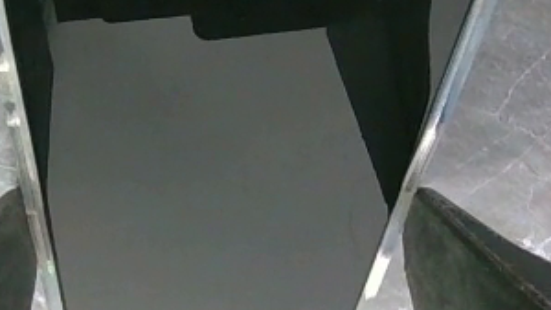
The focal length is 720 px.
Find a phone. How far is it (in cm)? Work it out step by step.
Position in the image: (237, 125)
Edges: (8, 108), (439, 130)
Size in pixels = √((439 − 8)² + (130 − 108)²) = 432 px
Real size ≈ 7.7 cm
Distance = focal length × real size / size in pixels = 720 × 7.7 / 432 = 12.8 cm
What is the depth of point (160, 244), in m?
0.15
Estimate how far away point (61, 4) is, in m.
0.11
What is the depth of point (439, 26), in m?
0.12
